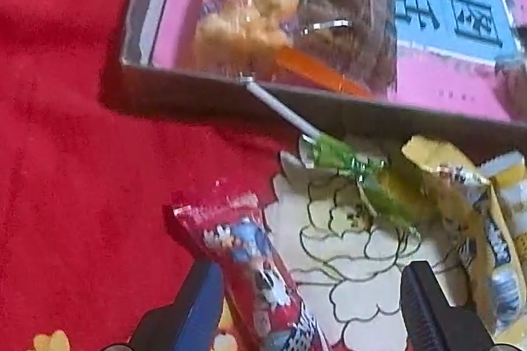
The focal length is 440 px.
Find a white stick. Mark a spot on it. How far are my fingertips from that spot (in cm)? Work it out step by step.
Where the fingertips would meet: at (315, 271), depth ~ 13.1 cm
White stick: at (267, 97), depth ~ 17.3 cm
Ahead = object depth - fingertip depth = 17.3 - 13.1 = 4.2 cm
Right of the fingertips ~ -1.9 cm
Down from the fingertips ~ -5.8 cm
Total distance = sqrt(ahead**2 + right**2 + down**2) = sqrt(4.2**2 + (-1.9)**2 + (-5.8)**2) = 7.4 cm
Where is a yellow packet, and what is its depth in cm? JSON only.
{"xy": [466, 201], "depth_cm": 18.6}
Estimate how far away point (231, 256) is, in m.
0.157
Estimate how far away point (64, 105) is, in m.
0.175
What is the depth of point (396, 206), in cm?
19.0
